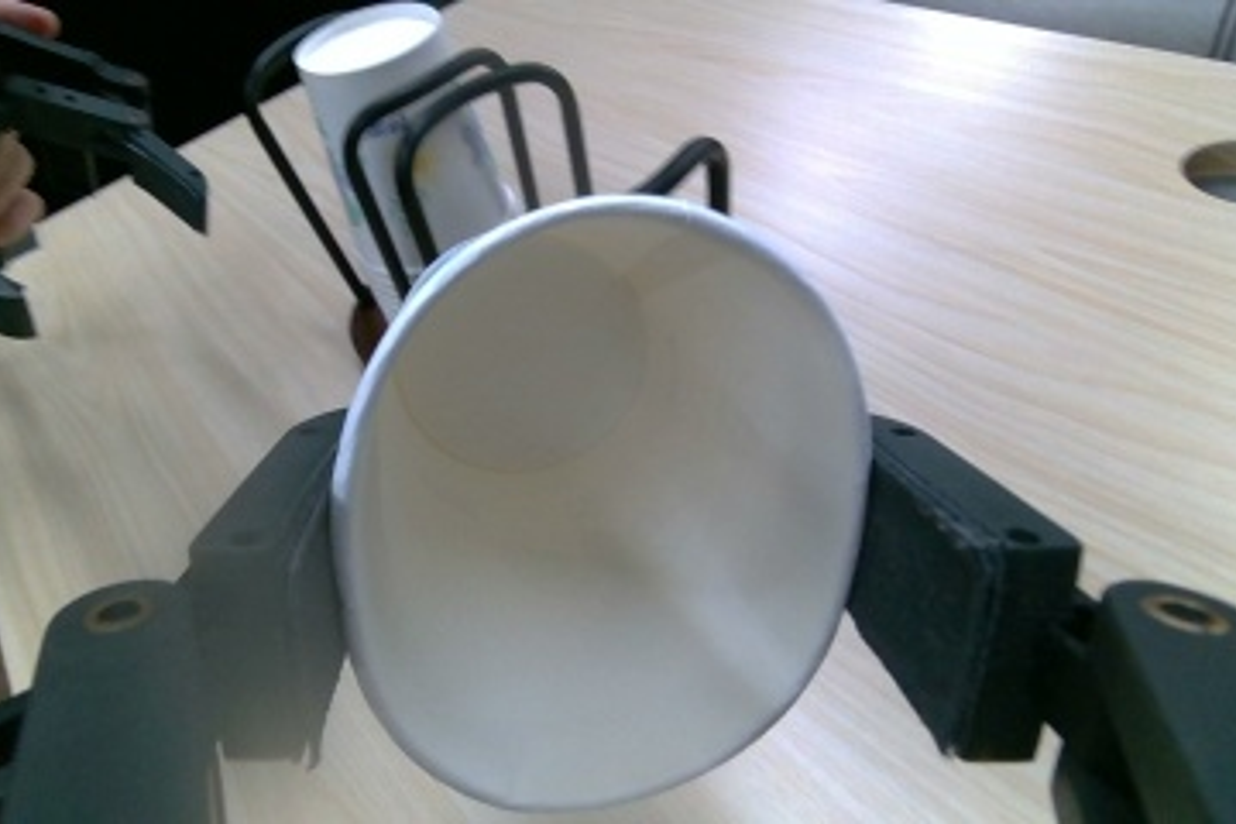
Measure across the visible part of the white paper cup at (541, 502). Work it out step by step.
Physical span ≈ 6.1 cm
Edges: (334, 502), (863, 502)
Span in the image = 863 − 334 = 529 px
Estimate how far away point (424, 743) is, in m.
0.08
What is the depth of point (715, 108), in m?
0.43
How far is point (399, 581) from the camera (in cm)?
9.6
